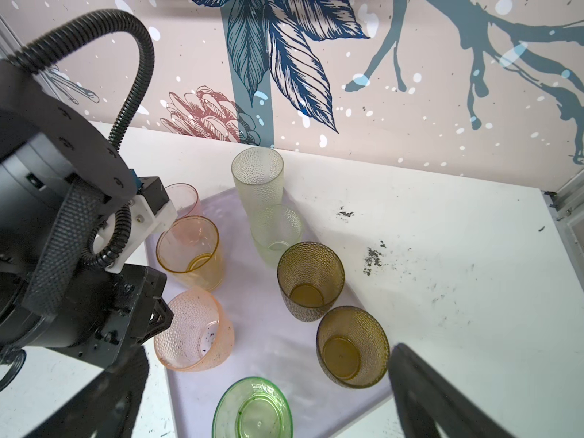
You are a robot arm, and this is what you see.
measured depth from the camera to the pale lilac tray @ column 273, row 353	327 mm.
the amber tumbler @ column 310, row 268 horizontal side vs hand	Right.
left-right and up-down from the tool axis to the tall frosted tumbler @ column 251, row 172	Left by 24 mm, then down by 38 mm.
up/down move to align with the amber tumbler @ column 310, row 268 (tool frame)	Down by 130 mm.
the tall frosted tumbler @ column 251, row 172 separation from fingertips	340 mm.
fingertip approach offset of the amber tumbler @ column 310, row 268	214 mm.
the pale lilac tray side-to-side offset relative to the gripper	Right by 9 mm.
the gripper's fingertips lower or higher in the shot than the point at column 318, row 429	Higher.
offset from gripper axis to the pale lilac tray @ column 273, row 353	Right by 9 mm, then down by 214 mm.
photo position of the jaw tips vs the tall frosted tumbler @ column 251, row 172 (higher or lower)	Lower.
